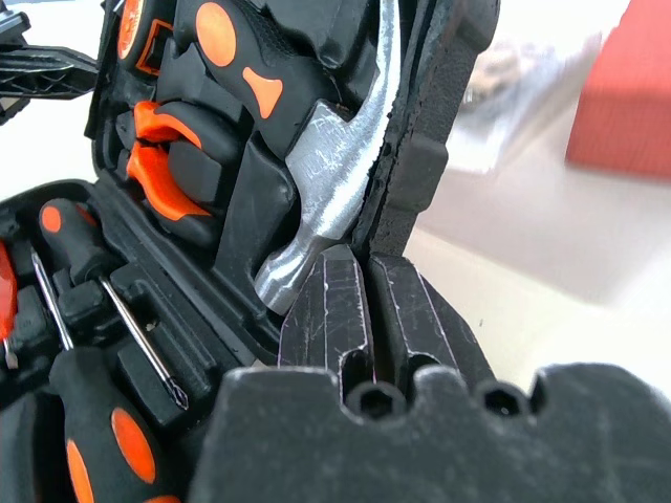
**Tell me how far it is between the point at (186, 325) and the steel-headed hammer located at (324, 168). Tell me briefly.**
Close to 3.0 inches.

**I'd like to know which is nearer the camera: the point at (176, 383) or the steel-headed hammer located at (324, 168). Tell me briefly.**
The steel-headed hammer located at (324, 168) is the nearer one.

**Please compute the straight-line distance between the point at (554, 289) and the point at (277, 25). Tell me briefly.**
I'd say 6.1 inches.

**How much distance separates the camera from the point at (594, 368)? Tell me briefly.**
The depth is 2.1 inches.

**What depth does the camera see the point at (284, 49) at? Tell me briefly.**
Its depth is about 4.9 inches.

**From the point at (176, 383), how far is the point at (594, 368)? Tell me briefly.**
Straight line: 5.0 inches.

